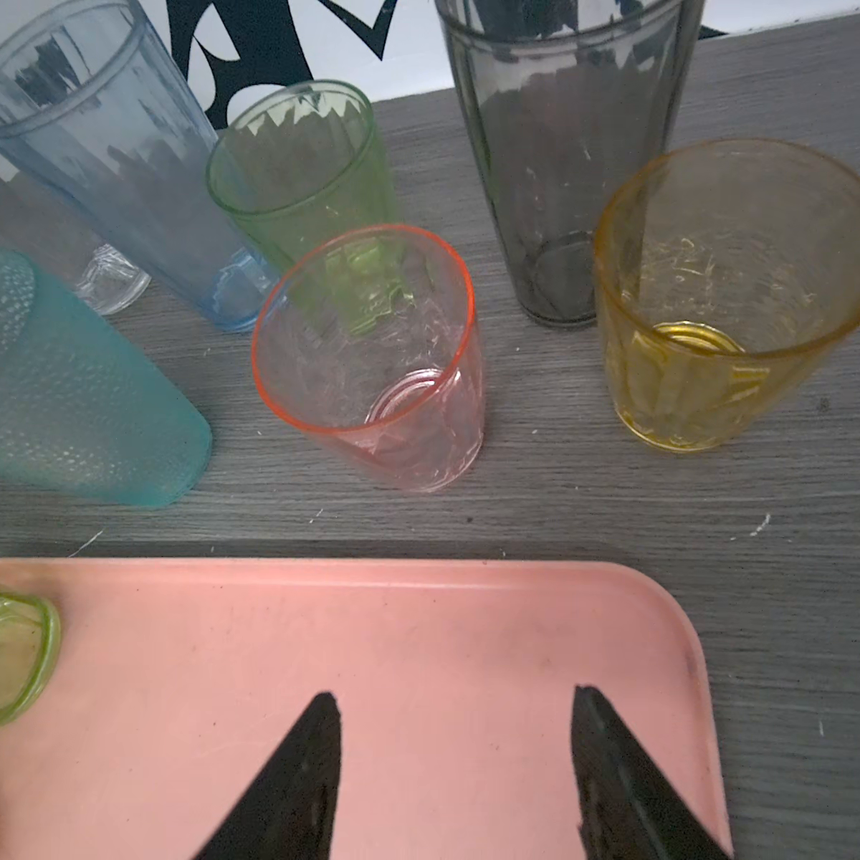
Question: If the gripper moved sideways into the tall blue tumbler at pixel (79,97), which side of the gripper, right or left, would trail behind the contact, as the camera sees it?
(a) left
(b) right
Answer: (b) right

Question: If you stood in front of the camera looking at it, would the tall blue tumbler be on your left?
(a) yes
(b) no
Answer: (b) no

